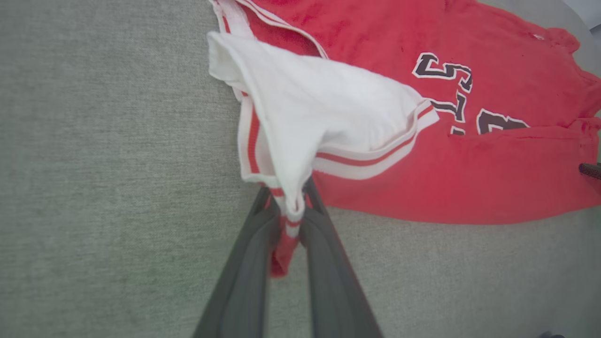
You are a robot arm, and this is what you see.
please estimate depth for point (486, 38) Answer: Approx. 0.239 meters.
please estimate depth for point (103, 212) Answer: Approx. 0.114 meters.
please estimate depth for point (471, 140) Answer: Approx. 0.190 meters.
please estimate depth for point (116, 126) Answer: Approx. 0.124 meters.
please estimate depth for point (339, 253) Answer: Approx. 0.066 meters.
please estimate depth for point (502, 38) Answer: Approx. 0.249 meters.
